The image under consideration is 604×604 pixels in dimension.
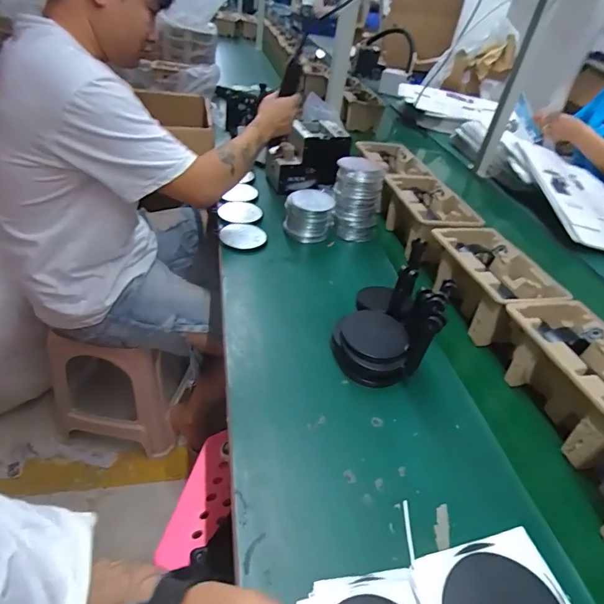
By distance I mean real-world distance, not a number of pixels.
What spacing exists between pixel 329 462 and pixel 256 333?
23.3 centimetres

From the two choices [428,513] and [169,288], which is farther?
[169,288]

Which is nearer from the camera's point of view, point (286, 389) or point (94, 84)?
point (286, 389)

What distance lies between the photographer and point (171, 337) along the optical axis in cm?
93.2

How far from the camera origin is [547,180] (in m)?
1.218

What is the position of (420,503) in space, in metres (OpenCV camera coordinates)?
(0.135, 0.230, 0.472)

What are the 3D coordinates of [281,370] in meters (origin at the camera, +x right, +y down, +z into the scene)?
(-0.030, 0.097, 0.590)

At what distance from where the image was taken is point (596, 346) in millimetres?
593

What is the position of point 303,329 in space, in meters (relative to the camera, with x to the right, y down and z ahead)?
(0.002, 0.043, 0.655)

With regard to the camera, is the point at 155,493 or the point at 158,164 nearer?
the point at 158,164

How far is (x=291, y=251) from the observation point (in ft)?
2.817

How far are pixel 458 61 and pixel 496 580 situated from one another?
2.402 metres

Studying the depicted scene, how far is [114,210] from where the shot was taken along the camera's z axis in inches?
32.65

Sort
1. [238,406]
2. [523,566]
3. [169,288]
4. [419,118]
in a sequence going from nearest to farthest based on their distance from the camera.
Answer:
[523,566] < [238,406] < [169,288] < [419,118]

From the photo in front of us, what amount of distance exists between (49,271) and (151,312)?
21.4cm

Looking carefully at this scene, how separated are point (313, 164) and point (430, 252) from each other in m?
0.384

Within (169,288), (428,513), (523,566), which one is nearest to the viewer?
(523,566)

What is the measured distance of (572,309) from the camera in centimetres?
64.5

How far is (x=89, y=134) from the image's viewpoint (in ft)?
2.338

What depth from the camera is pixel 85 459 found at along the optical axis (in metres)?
1.272

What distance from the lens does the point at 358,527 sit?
0.446 m

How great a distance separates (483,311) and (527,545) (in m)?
0.388

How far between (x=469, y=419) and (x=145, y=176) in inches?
27.18
